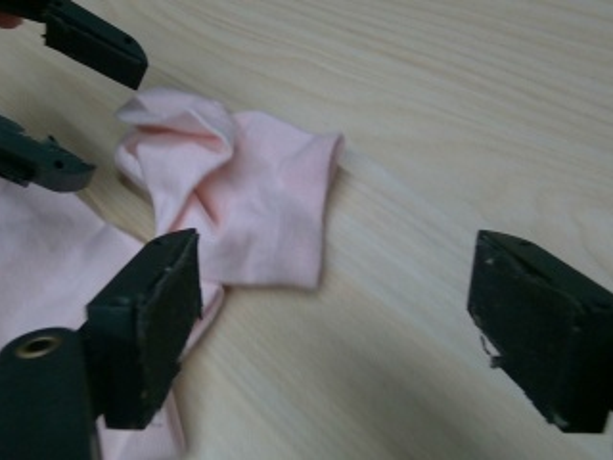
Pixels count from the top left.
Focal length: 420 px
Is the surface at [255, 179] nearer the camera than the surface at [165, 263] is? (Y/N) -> N
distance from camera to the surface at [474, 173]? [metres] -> 0.164 metres
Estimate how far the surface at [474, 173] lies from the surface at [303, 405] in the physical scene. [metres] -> 0.107 metres
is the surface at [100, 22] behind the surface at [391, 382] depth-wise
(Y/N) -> Y
